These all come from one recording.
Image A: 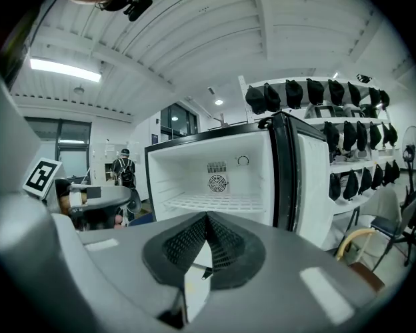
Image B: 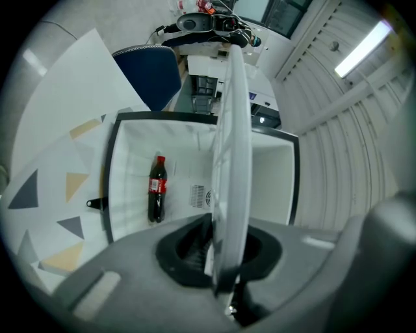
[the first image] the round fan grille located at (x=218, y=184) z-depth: 50 cm.
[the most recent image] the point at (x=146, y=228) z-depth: 29 cm.
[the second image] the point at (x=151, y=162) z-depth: 32 cm.
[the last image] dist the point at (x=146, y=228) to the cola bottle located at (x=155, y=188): 16 cm.
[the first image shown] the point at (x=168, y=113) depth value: 489 cm.
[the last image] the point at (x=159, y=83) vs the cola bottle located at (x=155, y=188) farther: The point at (x=159, y=83).
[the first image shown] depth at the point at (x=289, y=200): 17 cm.
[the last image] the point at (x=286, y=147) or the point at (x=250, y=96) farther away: The point at (x=250, y=96).
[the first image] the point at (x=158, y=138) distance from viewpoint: 412 cm.
